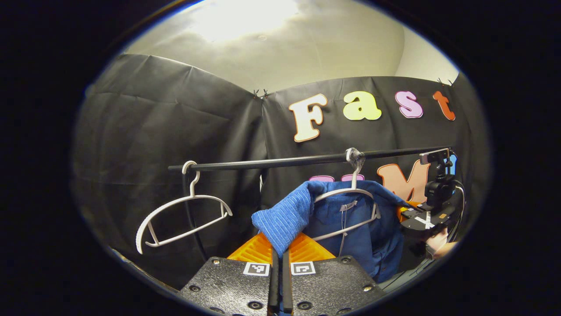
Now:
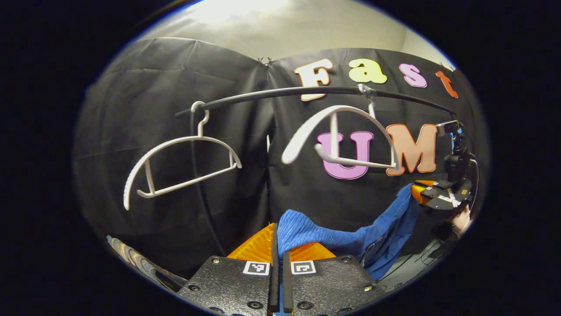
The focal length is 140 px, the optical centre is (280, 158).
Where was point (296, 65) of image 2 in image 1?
[290, 100]
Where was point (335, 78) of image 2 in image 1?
[329, 116]
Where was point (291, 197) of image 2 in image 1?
hidden
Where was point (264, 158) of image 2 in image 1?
[256, 197]
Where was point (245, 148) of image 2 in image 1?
[238, 189]
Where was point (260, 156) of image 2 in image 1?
[253, 196]
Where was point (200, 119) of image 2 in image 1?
[191, 178]
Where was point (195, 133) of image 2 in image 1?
[187, 191]
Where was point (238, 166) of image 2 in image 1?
[229, 214]
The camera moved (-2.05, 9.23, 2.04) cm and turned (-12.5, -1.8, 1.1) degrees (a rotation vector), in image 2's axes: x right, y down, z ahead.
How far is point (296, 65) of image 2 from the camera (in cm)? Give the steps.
In image 1: (290, 100)
Lens distortion: too large to triangulate
Depth ≈ 80.5 cm
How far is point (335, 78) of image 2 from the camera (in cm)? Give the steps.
In image 1: (329, 116)
Lens distortion: too large to triangulate
Depth ≈ 66.3 cm
